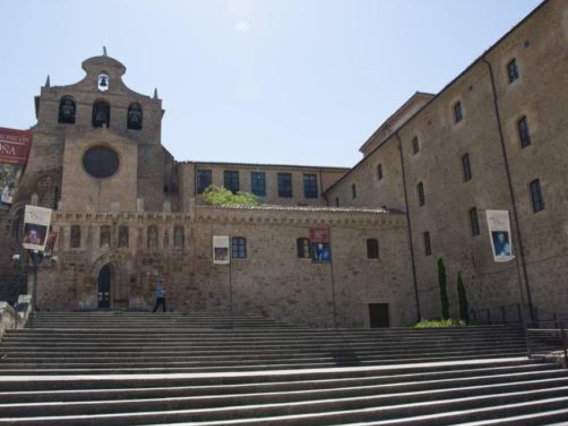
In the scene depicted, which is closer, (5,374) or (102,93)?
(5,374)

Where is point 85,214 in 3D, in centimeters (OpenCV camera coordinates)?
(-1070, 9, 2857)

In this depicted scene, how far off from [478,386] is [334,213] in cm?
2068

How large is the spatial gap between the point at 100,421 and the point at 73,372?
4.61 m

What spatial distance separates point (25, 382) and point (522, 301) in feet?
67.1

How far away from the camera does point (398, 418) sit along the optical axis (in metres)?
10.1

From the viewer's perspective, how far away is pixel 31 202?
30697mm

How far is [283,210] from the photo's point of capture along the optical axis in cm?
3190

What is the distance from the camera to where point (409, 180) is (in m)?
32.4

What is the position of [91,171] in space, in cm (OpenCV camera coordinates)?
(-1318, -287, 3642)

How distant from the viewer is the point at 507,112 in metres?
24.9

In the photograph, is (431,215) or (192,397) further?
(431,215)

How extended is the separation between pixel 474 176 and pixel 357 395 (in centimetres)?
1846

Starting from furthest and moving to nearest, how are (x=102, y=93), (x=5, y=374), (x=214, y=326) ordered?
(x=102, y=93) > (x=214, y=326) > (x=5, y=374)

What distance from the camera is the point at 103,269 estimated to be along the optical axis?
2915cm

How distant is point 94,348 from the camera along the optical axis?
49.0ft

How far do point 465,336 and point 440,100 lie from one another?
1453 centimetres

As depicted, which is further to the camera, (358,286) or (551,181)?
(358,286)

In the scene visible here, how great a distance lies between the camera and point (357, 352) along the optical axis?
1679 cm

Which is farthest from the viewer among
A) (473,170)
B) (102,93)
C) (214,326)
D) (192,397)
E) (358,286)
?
(102,93)

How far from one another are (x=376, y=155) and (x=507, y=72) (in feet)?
39.7

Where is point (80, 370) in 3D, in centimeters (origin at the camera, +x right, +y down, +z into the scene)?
(-491, 381, 1282)

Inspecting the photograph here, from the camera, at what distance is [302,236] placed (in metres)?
32.1
